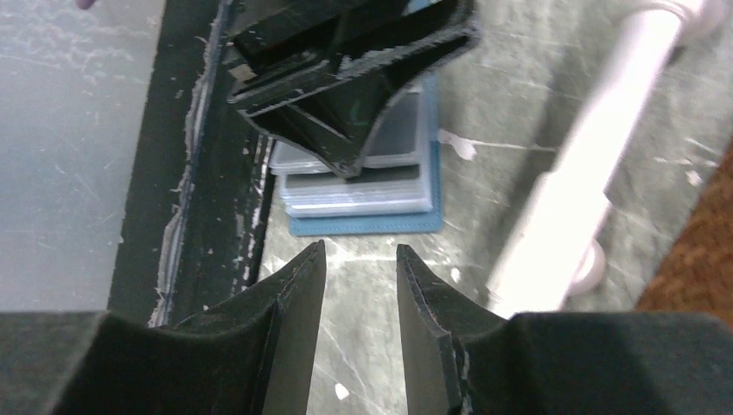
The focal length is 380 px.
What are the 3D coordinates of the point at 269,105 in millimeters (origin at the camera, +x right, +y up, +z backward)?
(-41, 40, -149)

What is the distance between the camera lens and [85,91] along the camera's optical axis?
0.32 meters

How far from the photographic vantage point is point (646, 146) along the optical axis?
8.44 inches

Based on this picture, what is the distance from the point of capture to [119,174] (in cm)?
29.9

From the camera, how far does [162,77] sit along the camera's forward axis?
29.8 cm

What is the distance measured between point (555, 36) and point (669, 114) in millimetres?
80

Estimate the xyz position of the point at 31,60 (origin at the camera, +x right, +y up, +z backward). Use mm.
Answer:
(-311, 132, -338)

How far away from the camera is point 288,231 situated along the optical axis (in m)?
0.26

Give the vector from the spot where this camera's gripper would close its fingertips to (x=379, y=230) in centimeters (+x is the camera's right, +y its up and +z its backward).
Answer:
(0.9, 0.3, -9.3)

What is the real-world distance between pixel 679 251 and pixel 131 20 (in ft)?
1.38

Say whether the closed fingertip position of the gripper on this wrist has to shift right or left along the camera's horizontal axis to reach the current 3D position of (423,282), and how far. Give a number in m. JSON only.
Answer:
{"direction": "right", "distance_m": 0.019}

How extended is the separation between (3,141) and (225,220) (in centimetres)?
24.4

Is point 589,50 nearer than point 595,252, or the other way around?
point 595,252

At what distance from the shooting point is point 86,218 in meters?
0.30

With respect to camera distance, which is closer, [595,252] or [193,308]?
[595,252]

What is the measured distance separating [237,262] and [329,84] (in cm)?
17.9

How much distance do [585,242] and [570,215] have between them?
1.4 cm

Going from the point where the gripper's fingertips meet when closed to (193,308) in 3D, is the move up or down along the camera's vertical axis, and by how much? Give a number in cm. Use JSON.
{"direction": "down", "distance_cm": 5.7}

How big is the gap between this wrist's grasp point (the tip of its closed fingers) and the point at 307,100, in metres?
0.07

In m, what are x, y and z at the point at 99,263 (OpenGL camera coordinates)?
(-0.218, -0.046, -0.296)

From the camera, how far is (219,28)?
28.8 centimetres

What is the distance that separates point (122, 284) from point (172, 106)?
0.14m

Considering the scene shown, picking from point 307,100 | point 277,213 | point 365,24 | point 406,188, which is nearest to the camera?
point 365,24

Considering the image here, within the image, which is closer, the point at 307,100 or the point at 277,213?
the point at 307,100

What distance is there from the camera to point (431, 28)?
0.12m

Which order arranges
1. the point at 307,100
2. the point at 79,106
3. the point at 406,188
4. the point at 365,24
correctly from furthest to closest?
the point at 79,106
the point at 406,188
the point at 307,100
the point at 365,24

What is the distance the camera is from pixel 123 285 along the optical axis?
0.942 feet
